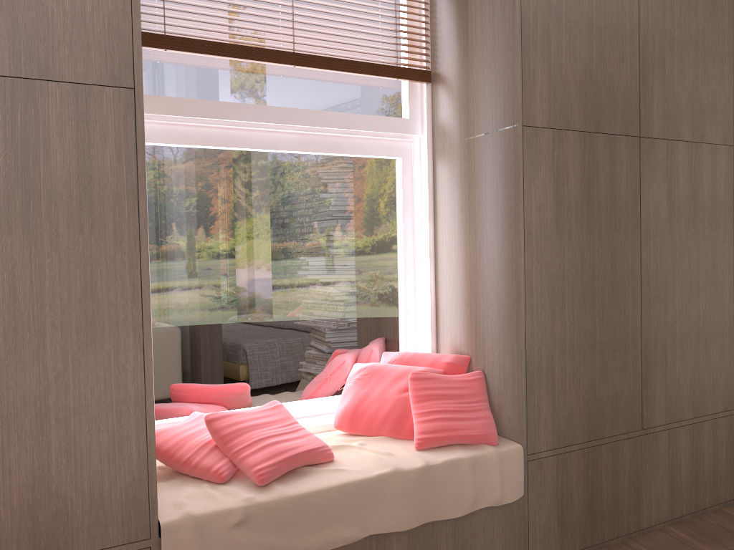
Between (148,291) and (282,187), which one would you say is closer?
(148,291)

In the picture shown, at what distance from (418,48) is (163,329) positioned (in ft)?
5.71

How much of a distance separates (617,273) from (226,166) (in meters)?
1.75

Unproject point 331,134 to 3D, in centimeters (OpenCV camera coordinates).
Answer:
(-16, -63, 288)

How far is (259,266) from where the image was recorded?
276cm

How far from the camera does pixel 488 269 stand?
106 inches

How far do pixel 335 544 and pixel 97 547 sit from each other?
2.46ft

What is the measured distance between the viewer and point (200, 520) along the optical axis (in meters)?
1.93

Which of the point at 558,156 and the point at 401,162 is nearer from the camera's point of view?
the point at 558,156

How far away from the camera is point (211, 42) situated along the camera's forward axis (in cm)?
250

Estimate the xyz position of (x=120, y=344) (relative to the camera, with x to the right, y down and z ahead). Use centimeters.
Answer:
(-71, 20, 183)

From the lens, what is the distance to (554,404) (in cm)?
262

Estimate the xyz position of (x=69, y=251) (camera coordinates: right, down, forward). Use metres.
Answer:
(-0.82, -0.06, 1.76)

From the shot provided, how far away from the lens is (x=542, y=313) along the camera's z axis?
258cm

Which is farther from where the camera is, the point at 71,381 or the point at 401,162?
the point at 401,162

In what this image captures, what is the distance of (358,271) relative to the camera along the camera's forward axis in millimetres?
2992

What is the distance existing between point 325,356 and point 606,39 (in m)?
1.85

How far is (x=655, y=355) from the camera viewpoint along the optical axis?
2.91m

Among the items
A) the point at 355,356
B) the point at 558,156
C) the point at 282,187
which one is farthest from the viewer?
the point at 355,356

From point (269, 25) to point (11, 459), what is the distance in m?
1.93

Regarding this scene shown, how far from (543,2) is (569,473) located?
6.34 feet

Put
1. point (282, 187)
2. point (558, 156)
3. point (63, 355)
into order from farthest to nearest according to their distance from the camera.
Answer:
point (282, 187) → point (558, 156) → point (63, 355)

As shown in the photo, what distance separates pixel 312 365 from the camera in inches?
114
